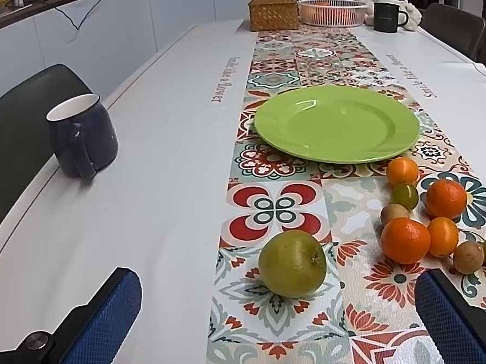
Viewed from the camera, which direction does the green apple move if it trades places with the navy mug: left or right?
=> left
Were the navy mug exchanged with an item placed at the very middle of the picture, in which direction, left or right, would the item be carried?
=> left
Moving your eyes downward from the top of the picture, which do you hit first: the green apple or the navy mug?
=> the navy mug
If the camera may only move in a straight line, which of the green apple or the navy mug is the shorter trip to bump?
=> the green apple
